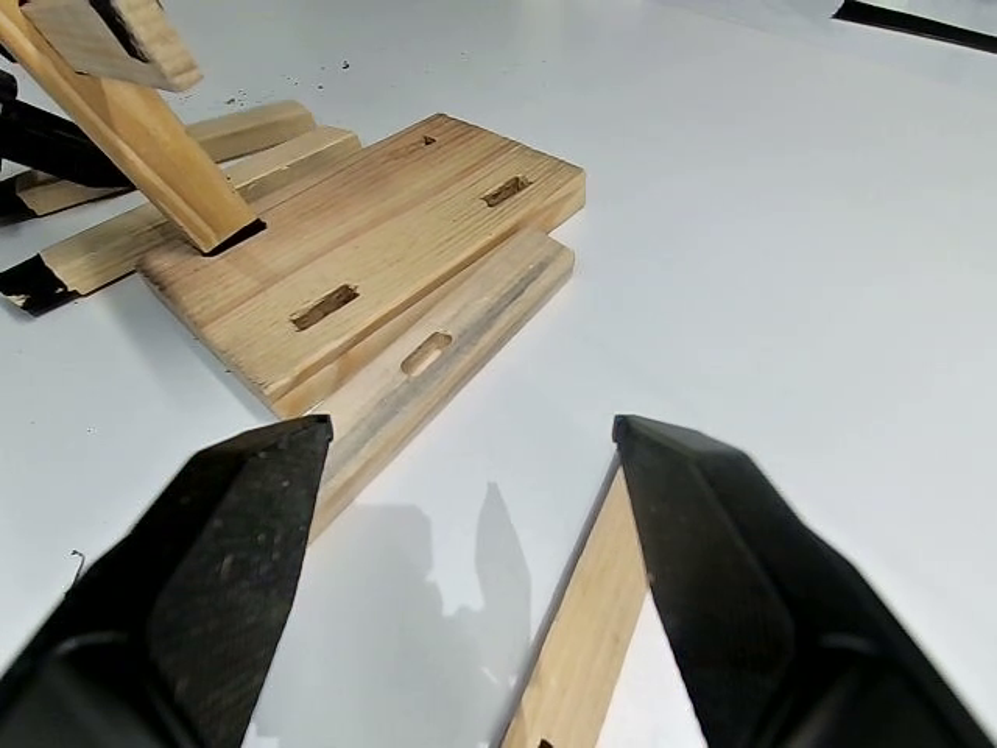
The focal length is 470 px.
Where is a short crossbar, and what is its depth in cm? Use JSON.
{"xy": [584, 639], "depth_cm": 14.2}
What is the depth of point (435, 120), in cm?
29.3
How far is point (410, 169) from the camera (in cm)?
26.3
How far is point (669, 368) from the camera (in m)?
0.209
